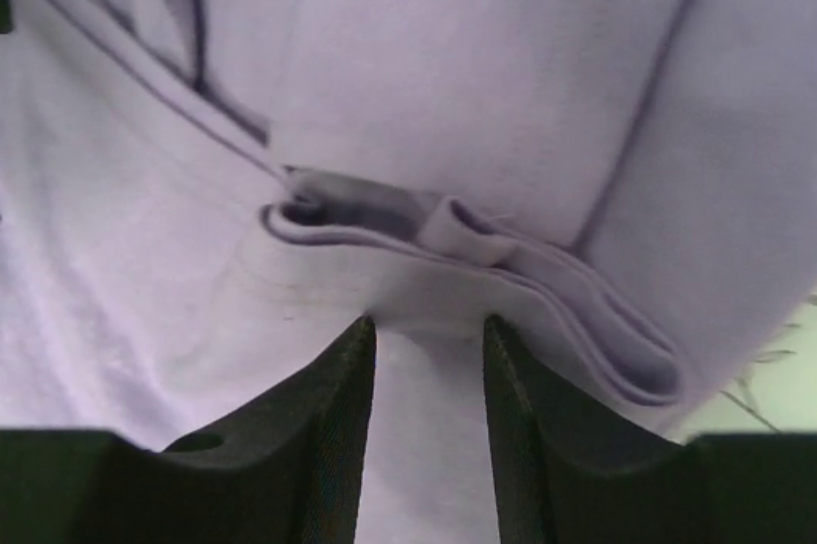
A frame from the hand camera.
With a tolerance of 4 cm, is the gripper pointed at the lavender cloth at (623, 104)?
1) Yes 2) No
2

Distance the end effector must still advance to draw even with the lavender cloth at (623, 104)?
1.5 cm

